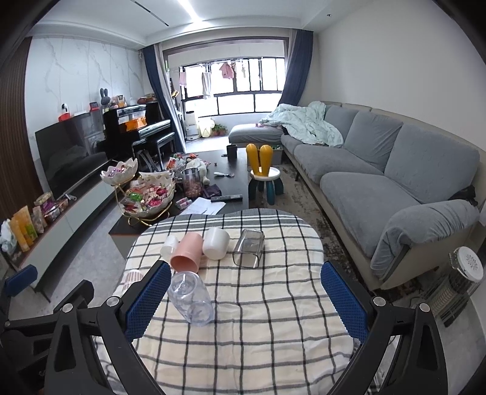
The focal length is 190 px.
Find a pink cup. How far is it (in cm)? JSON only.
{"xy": [187, 257], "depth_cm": 40.8}
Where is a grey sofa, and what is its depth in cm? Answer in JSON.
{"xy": [395, 182], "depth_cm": 100.8}
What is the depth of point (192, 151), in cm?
330.1
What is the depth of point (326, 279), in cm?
9.8
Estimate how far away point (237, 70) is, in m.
3.343
